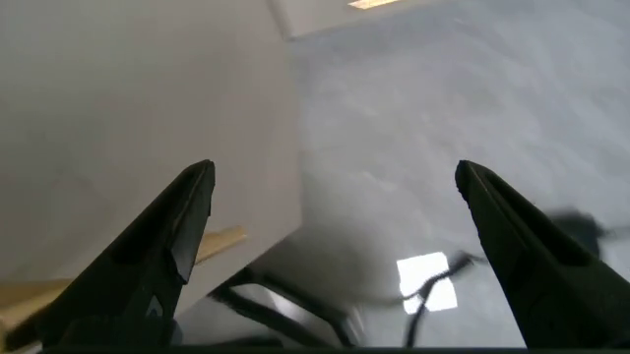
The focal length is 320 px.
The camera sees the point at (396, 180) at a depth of 74.0 cm.
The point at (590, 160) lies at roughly 69.4 cm from the camera.
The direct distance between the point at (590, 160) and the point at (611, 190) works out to 7.6 cm.
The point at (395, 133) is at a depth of 75.0 cm.
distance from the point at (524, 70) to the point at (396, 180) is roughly 38.3 cm
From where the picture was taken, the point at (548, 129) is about 70.7 cm away.
